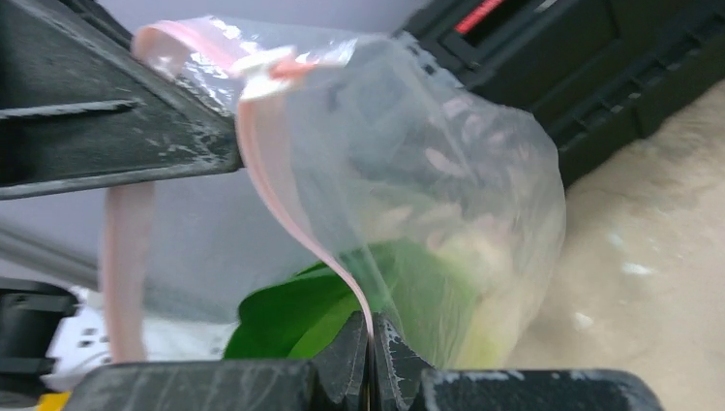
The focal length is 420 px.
- How far back from the lens is pixel [10, 214], in mm? Reply in plain English.
- In this image, the depth of pixel [10, 214] is roughly 565 millimeters.
- Range to pixel [652, 173], in mm? Reply in plain English.
- In camera coordinates, pixel [652, 173] has a depth of 423 millimeters.
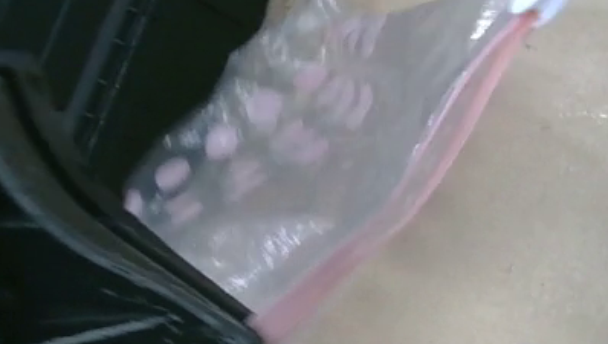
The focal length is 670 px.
- How far back from the lens is pixel [161, 49], in mm? Reply in plain English.
- In this image, the depth of pixel [161, 49] is roughly 500 millimeters.
- Range to pixel [475, 230], in mm? Reply in plain English.
- In camera coordinates, pixel [475, 230] has a depth of 357 millimeters.
